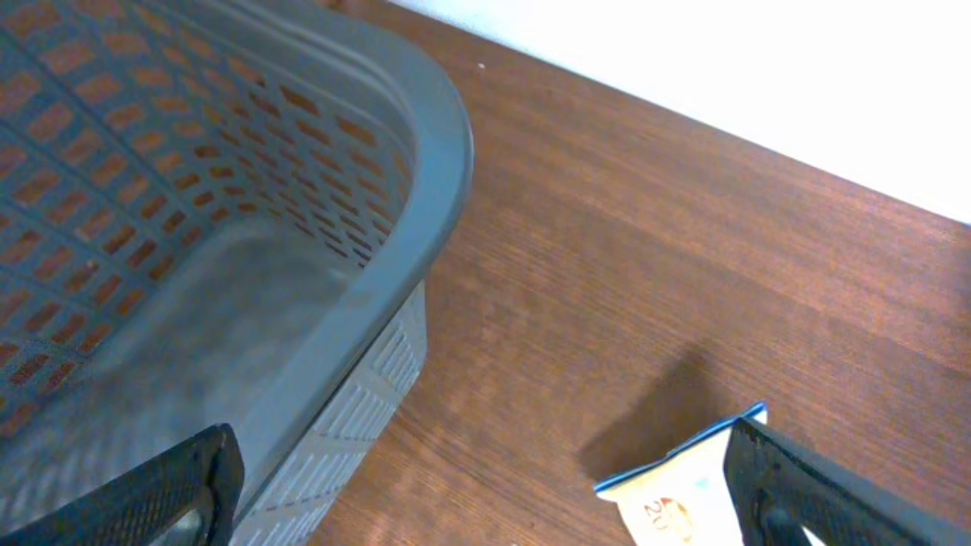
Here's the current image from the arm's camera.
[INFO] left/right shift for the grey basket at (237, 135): left: 17.3 centimeters
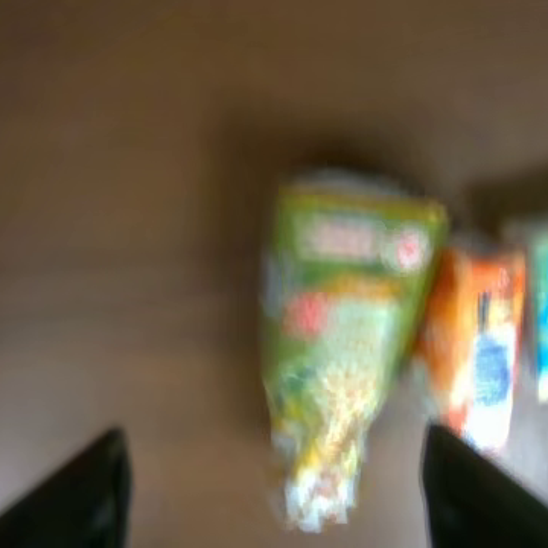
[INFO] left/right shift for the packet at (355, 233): right: 2.2 centimeters
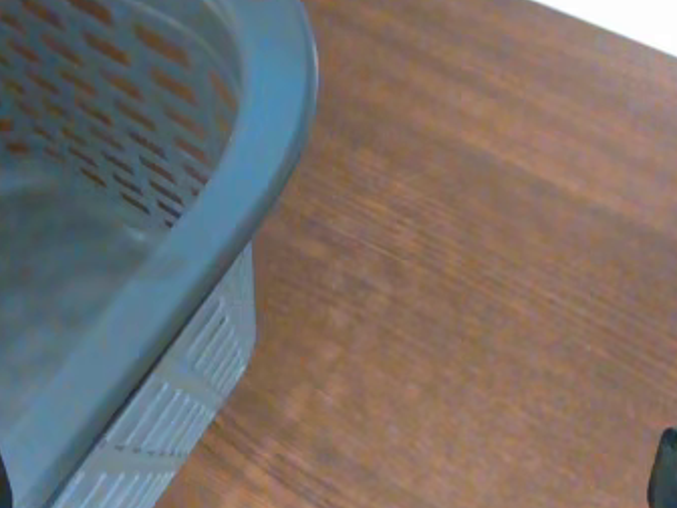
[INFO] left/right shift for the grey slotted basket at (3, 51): left: 17.5 centimeters
